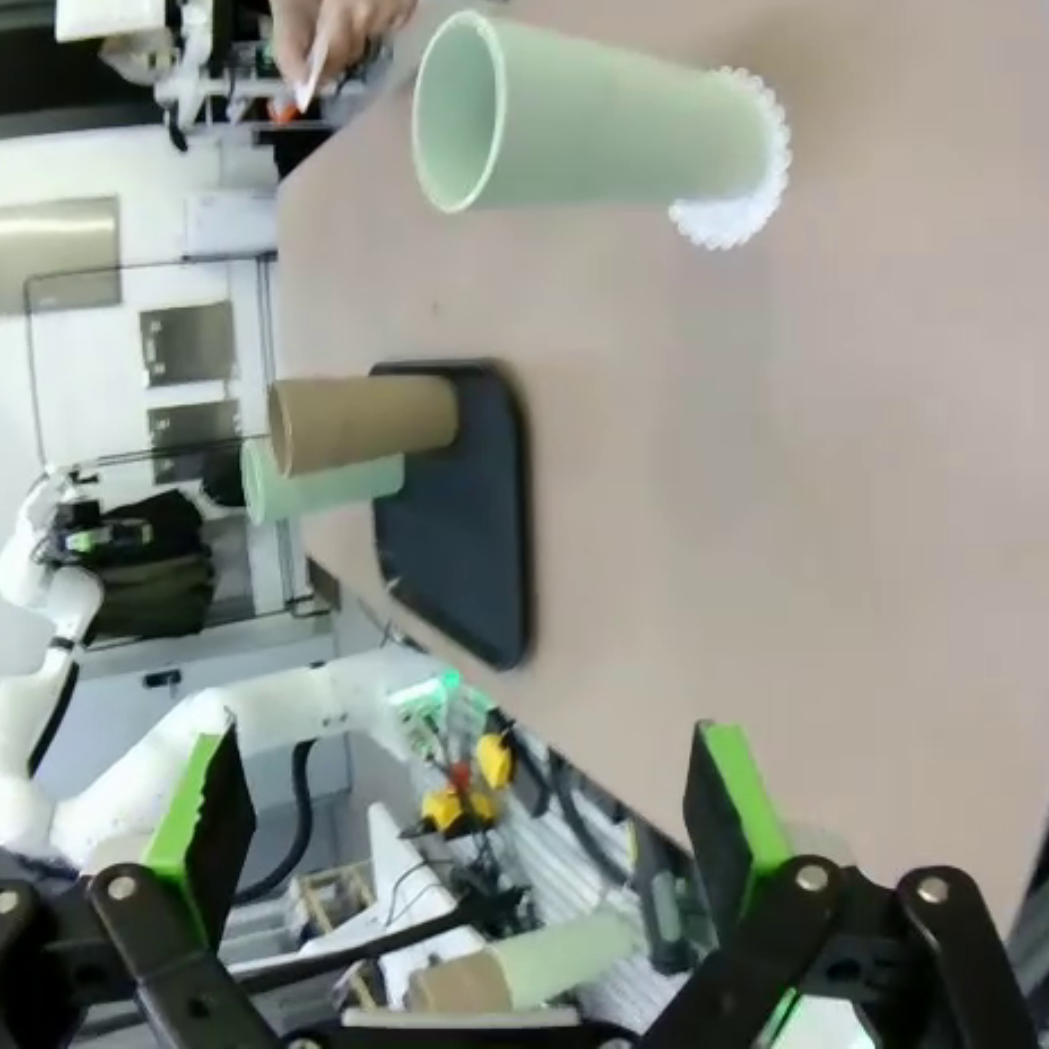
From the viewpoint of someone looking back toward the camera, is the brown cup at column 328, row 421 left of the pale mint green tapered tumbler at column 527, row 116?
no
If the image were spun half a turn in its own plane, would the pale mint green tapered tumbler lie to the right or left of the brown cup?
left
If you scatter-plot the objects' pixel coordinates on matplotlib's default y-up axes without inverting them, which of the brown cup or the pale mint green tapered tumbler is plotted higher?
the brown cup
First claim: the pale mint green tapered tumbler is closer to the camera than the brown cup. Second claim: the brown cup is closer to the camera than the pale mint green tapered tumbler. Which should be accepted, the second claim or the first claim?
the first claim
